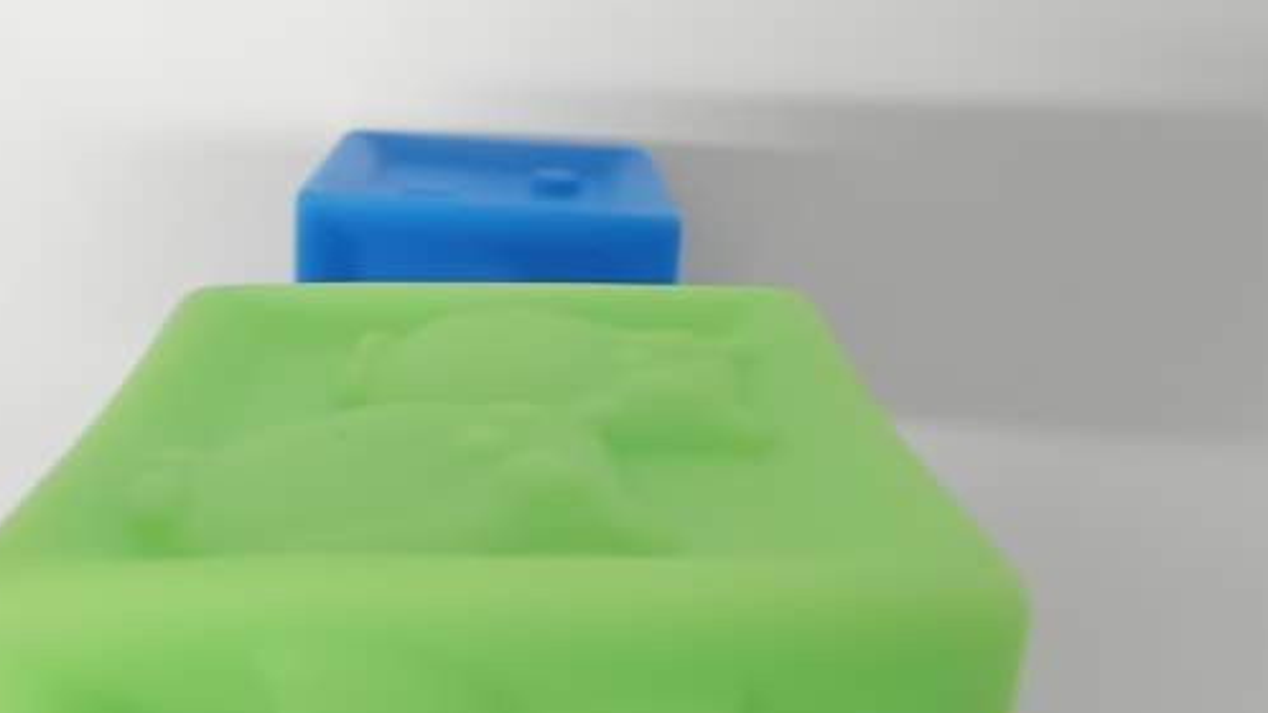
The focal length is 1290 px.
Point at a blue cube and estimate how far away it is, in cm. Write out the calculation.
Position in the image: (401, 207)
Edge pixels: (299, 207), (673, 207)
Span in the image = 673 - 299 = 374 px
Real span: about 5.3 cm
Depth = focal length * real span / span in the image = 1290 * 5.3 / 374 = 18.3 cm
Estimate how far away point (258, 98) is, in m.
0.23
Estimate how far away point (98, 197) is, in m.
0.23
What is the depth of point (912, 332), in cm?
23.6
